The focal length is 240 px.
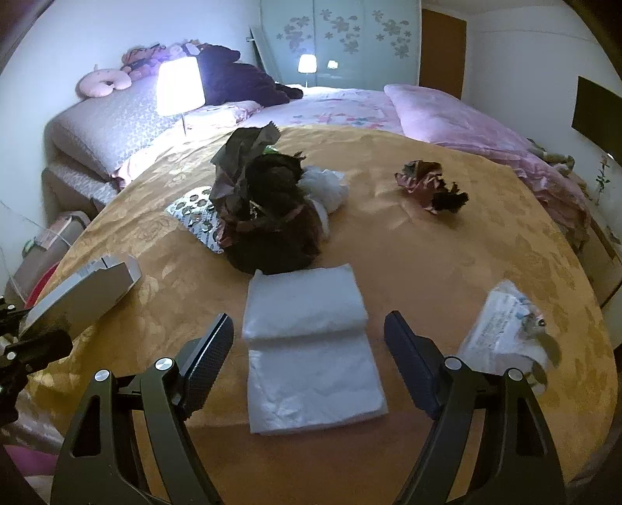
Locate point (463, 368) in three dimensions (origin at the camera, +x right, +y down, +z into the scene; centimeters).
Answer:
(5.4, 4.0, 6.5)

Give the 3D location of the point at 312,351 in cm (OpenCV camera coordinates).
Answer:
(0.1, 4.4, 10.4)

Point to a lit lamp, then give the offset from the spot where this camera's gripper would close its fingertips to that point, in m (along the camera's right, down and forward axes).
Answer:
(181, 87), offset (-0.388, -0.544, 0.383)

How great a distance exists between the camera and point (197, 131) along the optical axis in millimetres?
867

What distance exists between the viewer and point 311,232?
14.6 centimetres

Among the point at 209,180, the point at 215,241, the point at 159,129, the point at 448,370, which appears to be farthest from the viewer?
the point at 159,129

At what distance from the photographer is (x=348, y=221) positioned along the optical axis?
0.181 meters

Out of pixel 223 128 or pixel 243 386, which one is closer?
pixel 243 386

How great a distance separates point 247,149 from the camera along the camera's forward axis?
0.154 meters

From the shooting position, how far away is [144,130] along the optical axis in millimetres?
775

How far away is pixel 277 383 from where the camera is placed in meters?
0.092

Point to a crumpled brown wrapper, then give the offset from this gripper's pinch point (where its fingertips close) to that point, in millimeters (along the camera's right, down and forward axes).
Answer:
(432, 187), offset (96, -91, 38)

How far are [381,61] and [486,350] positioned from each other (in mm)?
3621

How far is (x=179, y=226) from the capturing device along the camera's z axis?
181 millimetres

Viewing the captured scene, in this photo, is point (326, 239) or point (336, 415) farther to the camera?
point (326, 239)

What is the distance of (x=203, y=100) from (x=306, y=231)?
2.391 ft

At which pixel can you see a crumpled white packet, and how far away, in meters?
[505, 330], 0.086 meters

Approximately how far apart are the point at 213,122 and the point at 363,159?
944mm

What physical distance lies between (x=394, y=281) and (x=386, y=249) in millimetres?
28

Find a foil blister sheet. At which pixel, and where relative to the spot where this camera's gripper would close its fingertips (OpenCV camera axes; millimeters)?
(194,217), offset (-93, -67, 45)

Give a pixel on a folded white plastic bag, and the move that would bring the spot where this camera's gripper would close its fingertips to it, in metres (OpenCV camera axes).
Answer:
[311,350], offset (0.000, 0.007, -0.025)

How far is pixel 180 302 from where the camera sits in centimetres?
13.1
